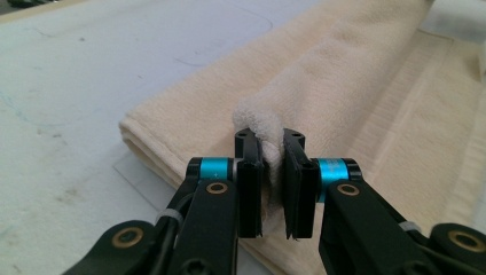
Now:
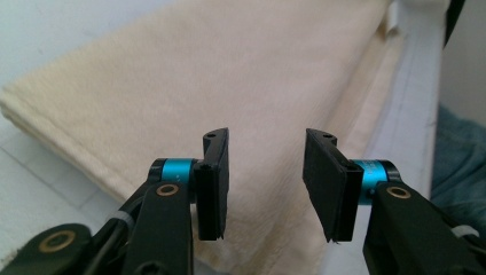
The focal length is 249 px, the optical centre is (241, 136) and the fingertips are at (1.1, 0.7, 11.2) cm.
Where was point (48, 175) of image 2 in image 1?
[155, 199]
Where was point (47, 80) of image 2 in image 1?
[162, 107]
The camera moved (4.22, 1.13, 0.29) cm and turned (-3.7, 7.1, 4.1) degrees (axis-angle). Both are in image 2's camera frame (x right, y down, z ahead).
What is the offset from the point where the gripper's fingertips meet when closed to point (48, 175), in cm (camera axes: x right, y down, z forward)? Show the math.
Match in image 1: (155, 199)
Lens distortion: small
Corrected for the turn = (155, 199) rotated by (3.7, -7.1, -4.1) degrees = (125, 192)
Disparity in x = 125 - 48 = 77 px
Pixels from centre = 125 - 241 = -116 px
Depth = (focal length × move right - pixels from centre × move ahead) / disparity = (249 × 4.22 - (-116) × 0.29) / 77 = (1050.78 - (-33.64)) / 77 = 1084.42 / 77 = 14.1 cm
Right of the camera = (x - centre x) × depth / focal length = (48 - 241) × 14.1 / 249 = -10.9 cm
Down from the camera = (y - centre y) × depth / focal length = (175 - 136) × 14.1 / 249 = 2.2 cm
Offset = (right, down, depth) - fingertips = (-10.9, 2.2, 14.1) - (1.1, 0.7, 11.2) = (-12.0, 1.5, 2.9) cm
Between the fingers? no
